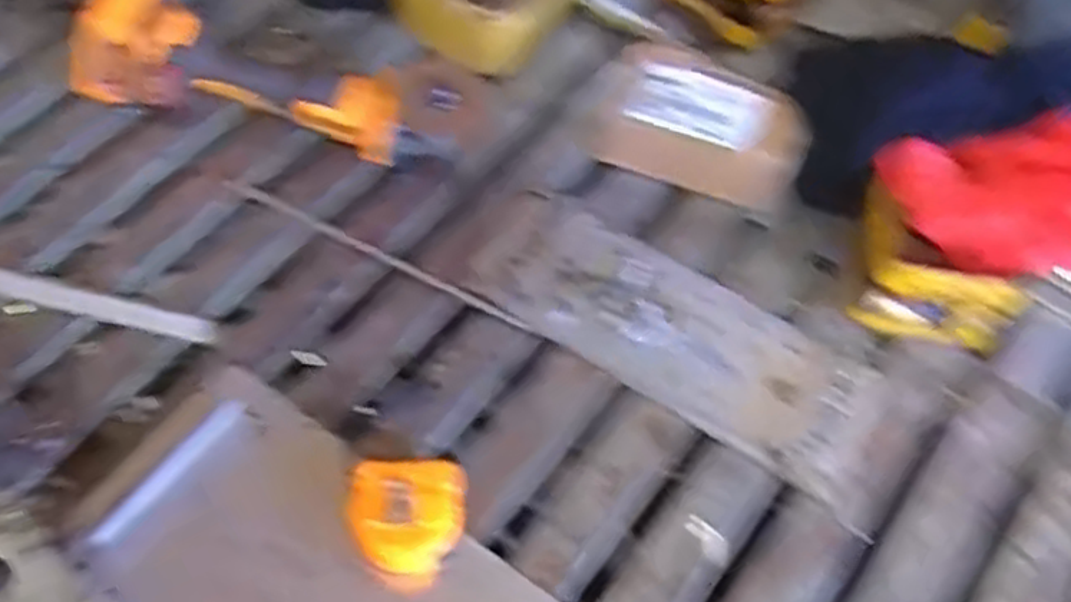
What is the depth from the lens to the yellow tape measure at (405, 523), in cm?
71.7
